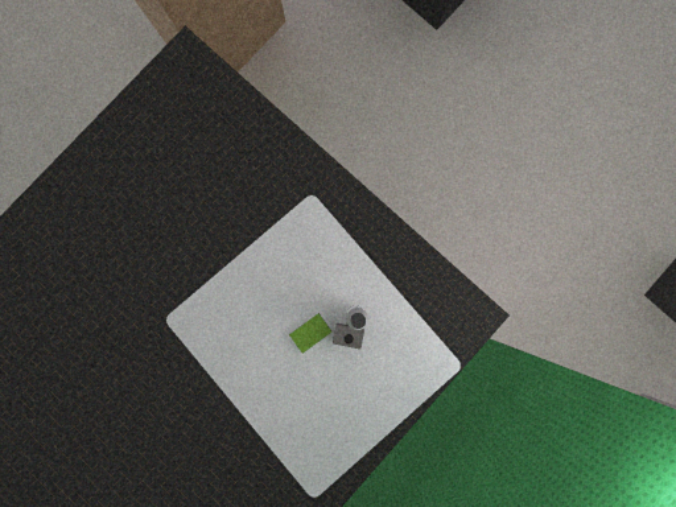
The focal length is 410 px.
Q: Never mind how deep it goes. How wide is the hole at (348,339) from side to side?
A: 2.1 cm
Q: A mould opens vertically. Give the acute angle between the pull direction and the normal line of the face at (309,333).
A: 6 deg
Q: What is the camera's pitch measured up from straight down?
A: 4 deg
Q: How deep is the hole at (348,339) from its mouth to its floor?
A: 2.8 cm
